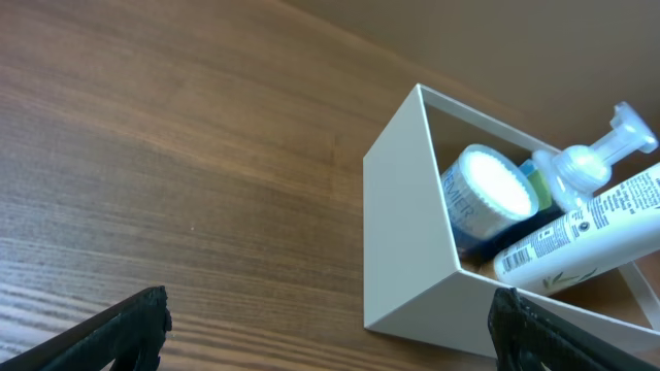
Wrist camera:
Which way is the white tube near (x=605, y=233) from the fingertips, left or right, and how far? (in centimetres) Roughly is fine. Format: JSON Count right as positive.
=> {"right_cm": 19}
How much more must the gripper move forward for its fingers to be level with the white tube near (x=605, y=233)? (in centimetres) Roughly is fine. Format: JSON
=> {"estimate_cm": 12}
